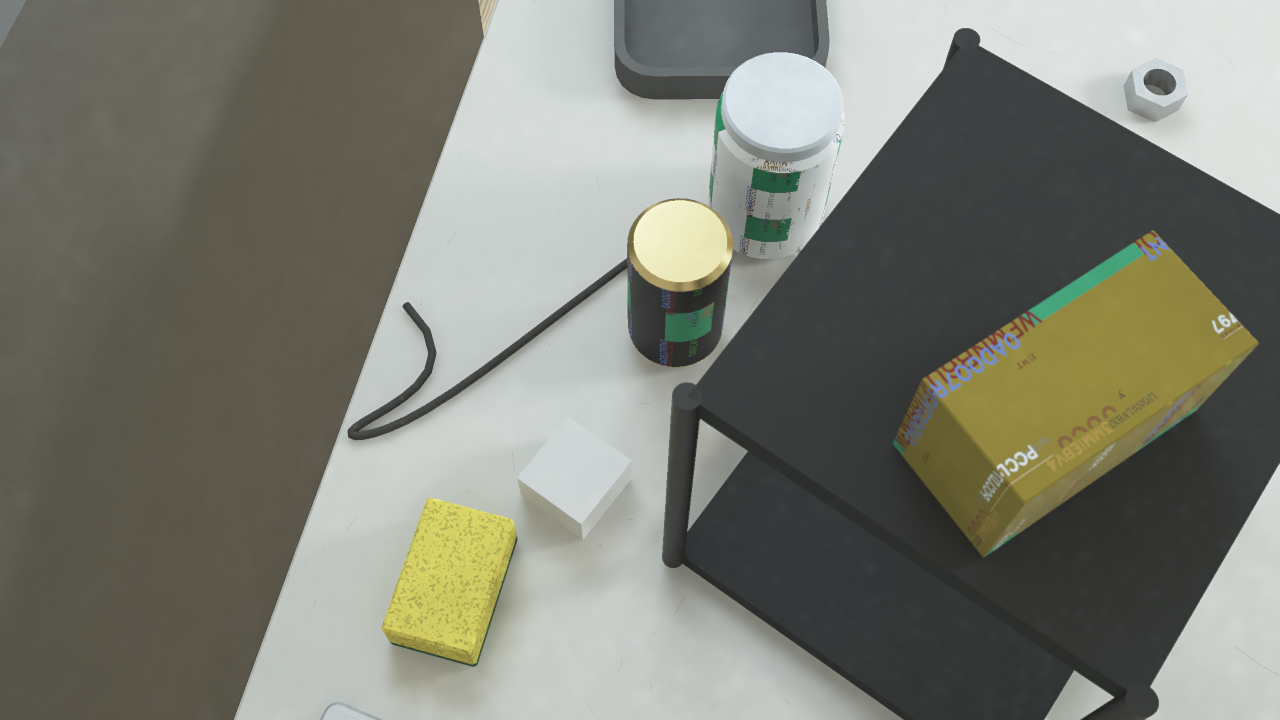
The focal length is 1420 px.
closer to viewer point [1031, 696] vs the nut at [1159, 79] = point [1031, 696]
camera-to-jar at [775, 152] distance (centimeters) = 88.7
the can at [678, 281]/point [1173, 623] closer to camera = point [1173, 623]
